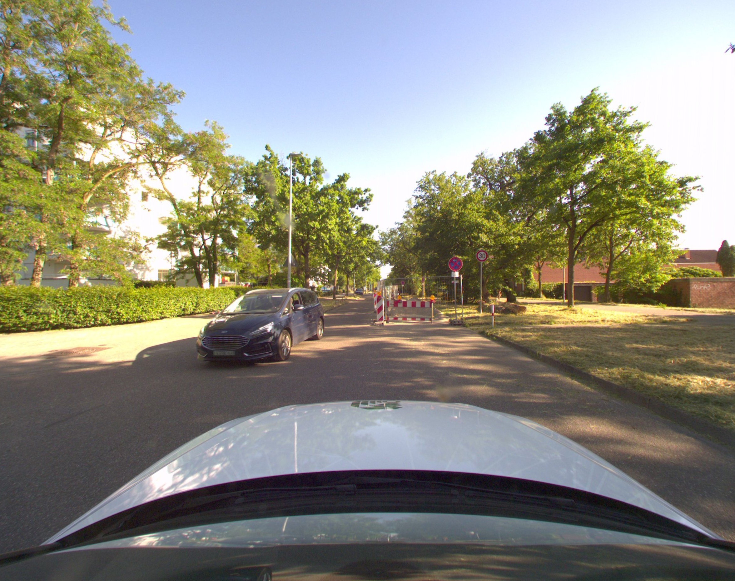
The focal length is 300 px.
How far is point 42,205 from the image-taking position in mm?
13162

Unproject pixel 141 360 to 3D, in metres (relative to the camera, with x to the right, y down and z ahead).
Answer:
(-5.37, 1.65, 7.30)

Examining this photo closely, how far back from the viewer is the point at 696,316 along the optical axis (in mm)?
13465

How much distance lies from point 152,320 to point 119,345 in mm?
5782

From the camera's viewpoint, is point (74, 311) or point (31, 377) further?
point (74, 311)

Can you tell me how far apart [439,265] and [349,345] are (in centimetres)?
2061

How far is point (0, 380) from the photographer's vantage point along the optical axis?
18.9 feet

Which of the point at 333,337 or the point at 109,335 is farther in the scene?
the point at 109,335

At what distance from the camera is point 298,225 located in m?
20.0

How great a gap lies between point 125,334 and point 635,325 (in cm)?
1778

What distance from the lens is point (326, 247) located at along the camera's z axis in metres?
25.3

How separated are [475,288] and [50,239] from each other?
88.2 feet

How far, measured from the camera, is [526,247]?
19.9 metres

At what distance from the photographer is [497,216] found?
69.0 ft

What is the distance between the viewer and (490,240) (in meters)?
19.2

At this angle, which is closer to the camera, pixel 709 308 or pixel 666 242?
pixel 709 308

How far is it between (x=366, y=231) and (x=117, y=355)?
29.0 meters

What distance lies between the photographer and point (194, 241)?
26.0 meters

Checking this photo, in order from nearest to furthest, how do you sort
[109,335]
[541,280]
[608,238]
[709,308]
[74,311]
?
[109,335] < [74,311] < [709,308] < [608,238] < [541,280]

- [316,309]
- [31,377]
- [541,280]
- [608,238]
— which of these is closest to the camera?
[31,377]

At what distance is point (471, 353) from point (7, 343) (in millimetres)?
13489

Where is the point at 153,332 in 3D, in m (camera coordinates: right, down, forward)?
(-7.94, 1.52, 11.37)

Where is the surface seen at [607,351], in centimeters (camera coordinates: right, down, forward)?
(491, 124, 615)
